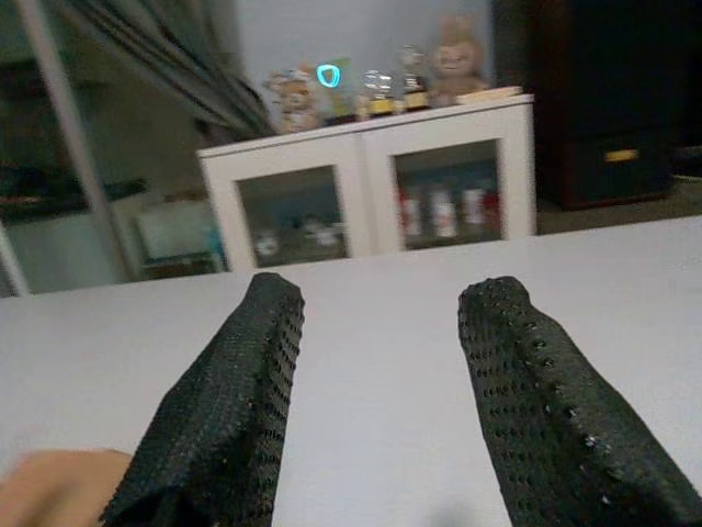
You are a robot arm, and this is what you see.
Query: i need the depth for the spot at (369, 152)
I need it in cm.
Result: 95.5 centimeters
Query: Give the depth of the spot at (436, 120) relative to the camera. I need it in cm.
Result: 91.6 centimeters
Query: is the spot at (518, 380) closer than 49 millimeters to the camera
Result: no
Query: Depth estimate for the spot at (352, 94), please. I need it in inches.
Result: 45.5 inches
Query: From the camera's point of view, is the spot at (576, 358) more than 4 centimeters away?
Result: yes
